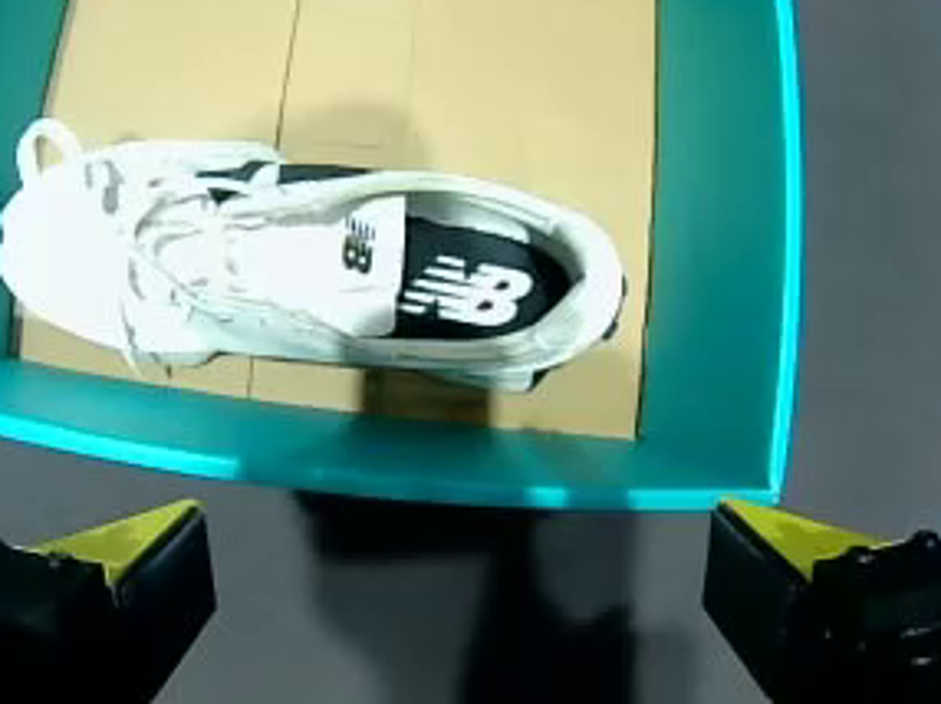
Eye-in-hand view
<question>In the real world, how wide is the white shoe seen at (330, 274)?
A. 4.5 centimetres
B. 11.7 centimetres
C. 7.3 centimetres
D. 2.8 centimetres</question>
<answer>C. 7.3 centimetres</answer>
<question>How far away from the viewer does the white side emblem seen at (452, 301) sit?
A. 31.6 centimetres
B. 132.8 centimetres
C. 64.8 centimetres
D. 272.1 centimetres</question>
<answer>A. 31.6 centimetres</answer>
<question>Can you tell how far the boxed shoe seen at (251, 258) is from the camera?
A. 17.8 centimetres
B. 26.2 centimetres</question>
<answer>B. 26.2 centimetres</answer>
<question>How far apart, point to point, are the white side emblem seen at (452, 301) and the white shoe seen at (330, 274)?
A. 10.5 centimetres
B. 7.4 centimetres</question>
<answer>B. 7.4 centimetres</answer>
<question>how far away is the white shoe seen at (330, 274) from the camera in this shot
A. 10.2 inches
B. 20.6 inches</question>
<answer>A. 10.2 inches</answer>
